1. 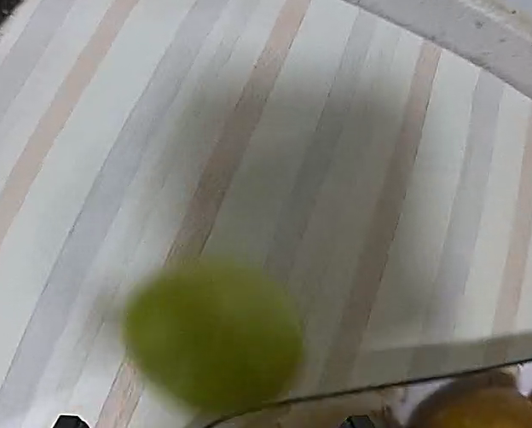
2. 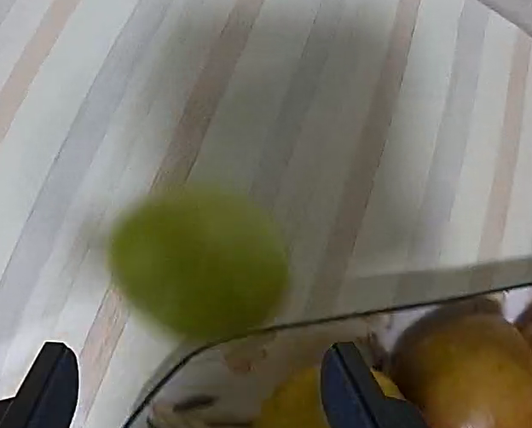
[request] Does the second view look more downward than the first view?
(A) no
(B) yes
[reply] (B) yes
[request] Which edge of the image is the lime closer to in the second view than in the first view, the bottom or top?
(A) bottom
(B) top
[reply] (B) top
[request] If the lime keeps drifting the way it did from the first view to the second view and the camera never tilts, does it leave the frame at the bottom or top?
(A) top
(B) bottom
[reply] (A) top
